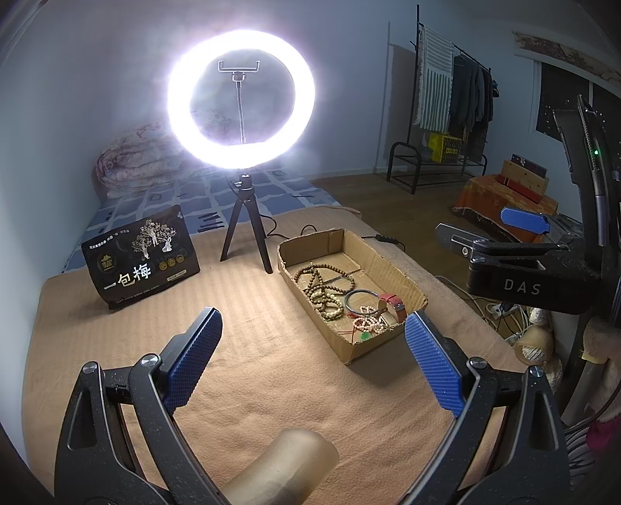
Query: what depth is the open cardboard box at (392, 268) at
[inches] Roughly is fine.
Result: Depth: 17 inches.
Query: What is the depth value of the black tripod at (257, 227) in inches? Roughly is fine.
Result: 19 inches.
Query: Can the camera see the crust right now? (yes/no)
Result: No.
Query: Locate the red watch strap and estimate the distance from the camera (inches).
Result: (393, 303), 14 inches
